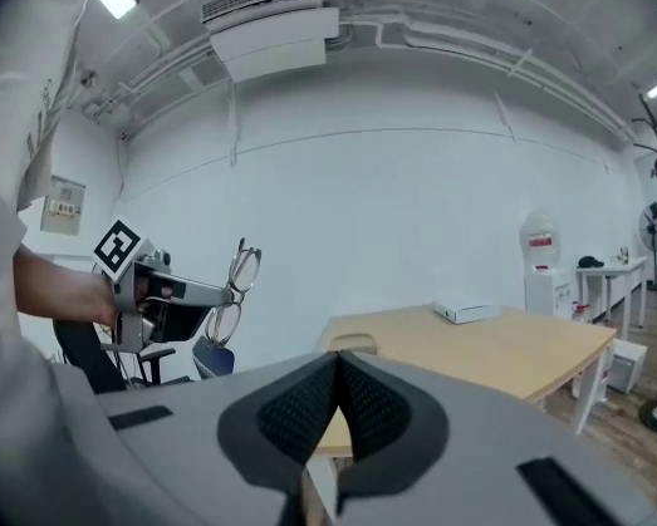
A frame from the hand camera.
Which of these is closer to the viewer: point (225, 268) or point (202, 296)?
point (202, 296)

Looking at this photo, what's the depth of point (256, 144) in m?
1.45

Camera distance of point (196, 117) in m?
1.54

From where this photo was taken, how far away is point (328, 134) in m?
1.37

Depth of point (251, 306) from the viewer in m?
1.38

